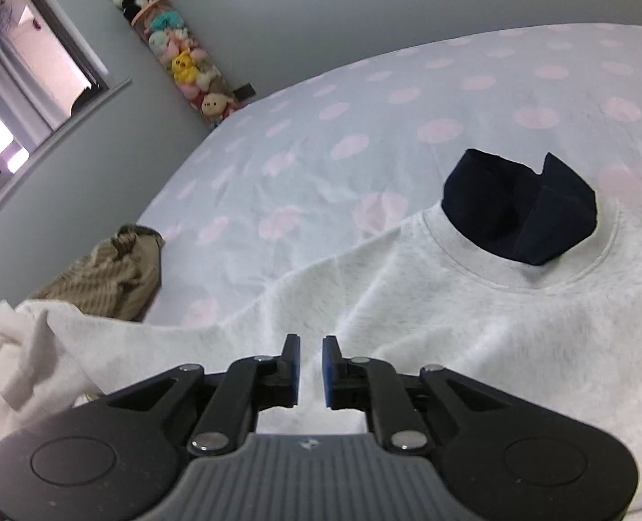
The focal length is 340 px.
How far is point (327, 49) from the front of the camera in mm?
1406

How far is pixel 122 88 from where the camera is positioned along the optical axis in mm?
1354

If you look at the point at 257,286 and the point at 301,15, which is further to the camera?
the point at 301,15

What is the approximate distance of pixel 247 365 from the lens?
9.3 centimetres

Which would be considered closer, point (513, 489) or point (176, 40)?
point (513, 489)

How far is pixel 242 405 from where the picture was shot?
0.071m

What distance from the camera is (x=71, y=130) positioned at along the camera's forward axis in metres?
1.187

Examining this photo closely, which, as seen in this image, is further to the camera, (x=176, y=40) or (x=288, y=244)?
(x=176, y=40)

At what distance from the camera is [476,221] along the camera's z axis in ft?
0.861

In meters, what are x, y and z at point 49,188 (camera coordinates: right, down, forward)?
(-1.214, -0.333, 1.133)

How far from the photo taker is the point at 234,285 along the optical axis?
433mm

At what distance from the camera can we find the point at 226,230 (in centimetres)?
54.1

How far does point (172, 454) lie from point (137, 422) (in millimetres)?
14

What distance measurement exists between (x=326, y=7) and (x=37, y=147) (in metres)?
1.503

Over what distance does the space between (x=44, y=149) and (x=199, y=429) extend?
168.9cm

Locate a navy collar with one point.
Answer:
[519,211]

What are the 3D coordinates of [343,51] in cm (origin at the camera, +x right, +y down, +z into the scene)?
(10.8, -99.9, 139.0)

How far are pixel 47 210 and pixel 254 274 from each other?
135.1 centimetres
